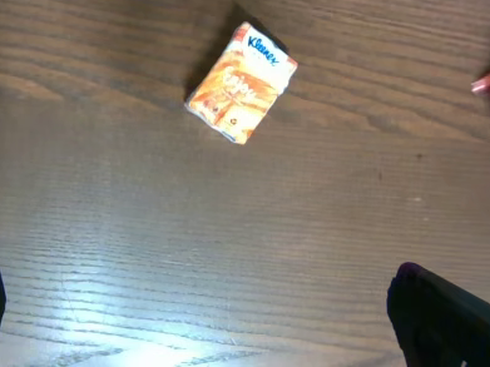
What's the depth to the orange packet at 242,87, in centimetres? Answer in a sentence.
The camera sees the orange packet at 242,87 at a depth of 28.9 cm.
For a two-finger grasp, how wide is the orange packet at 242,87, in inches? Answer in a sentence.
The span of the orange packet at 242,87 from edge to edge is 2.0 in.
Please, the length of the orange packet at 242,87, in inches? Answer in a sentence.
The length of the orange packet at 242,87 is about 2.9 in.
